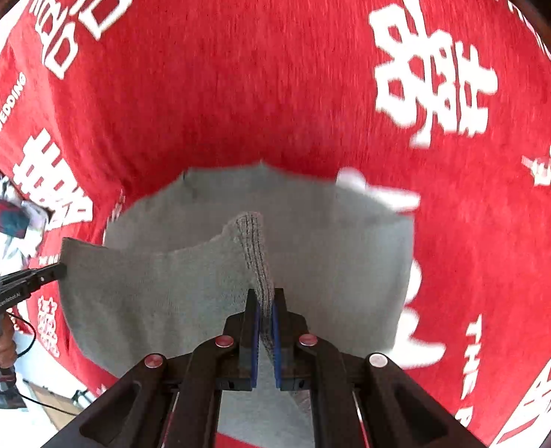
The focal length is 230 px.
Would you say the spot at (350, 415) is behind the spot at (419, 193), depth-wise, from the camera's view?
nope

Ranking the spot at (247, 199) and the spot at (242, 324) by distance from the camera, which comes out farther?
spot at (247, 199)

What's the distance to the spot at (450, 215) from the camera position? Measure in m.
0.252

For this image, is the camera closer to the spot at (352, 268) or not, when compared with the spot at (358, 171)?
yep

